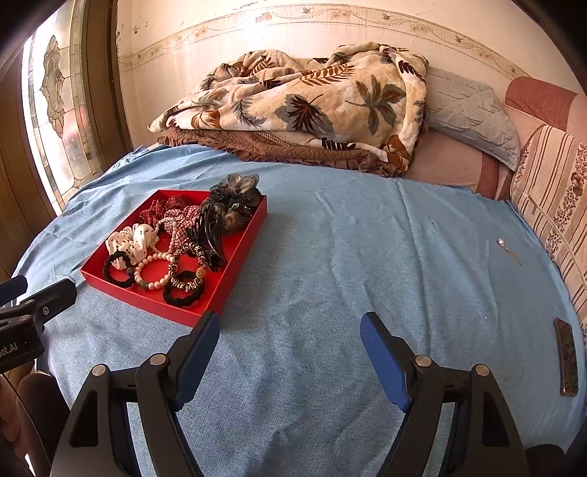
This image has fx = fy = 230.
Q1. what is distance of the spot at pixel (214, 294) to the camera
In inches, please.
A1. approximately 8.6 inches

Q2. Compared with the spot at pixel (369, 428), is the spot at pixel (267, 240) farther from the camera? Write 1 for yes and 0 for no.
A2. 1

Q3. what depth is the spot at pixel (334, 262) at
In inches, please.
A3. approximately 11.9 inches

